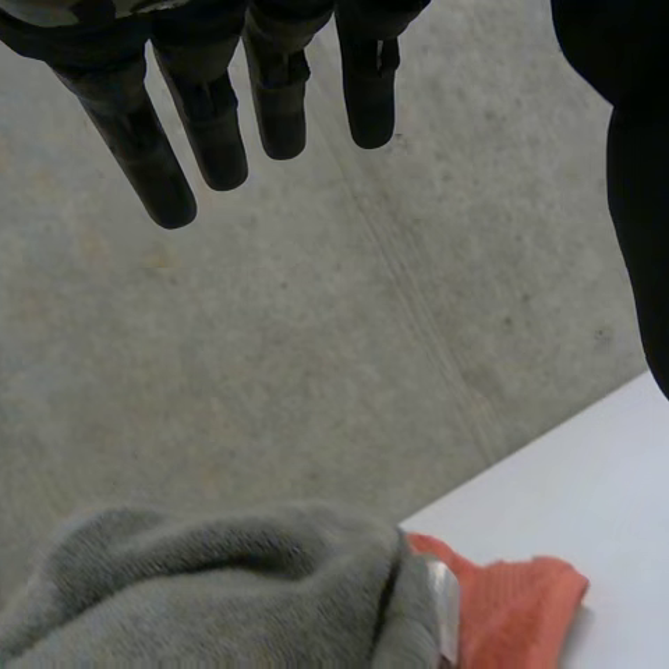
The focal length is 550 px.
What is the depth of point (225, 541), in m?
0.293
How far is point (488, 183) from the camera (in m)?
0.709
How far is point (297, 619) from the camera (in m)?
0.234
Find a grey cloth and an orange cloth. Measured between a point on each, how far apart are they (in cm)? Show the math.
Grey cloth: at (296, 584), depth ≈ 26.0 cm
Orange cloth: at (519, 605), depth ≈ 32.4 cm
Offset in the image plane ≈ 12.9 cm
Depth offset = 32.4 - 26.0 = 6.4 cm
Distance = sqrt(offset in the image plane^2 + depth offset^2) = sqrt(12.9^2 + 6.4^2) = 14.4 cm
